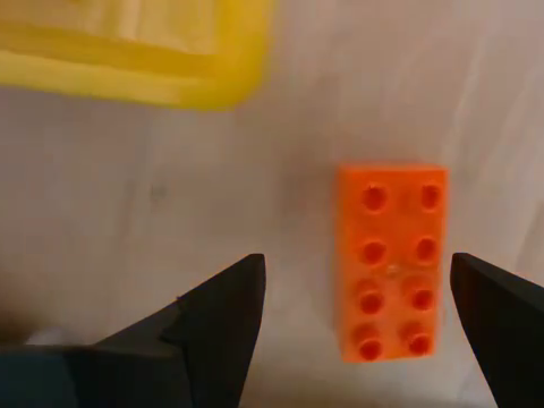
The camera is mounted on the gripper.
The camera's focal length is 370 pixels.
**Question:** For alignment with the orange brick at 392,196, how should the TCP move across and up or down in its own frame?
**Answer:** right by 1.2 centimetres and up by 2.0 centimetres

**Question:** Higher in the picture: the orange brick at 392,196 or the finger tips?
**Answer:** the orange brick at 392,196

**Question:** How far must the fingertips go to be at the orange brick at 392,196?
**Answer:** 2.6 centimetres

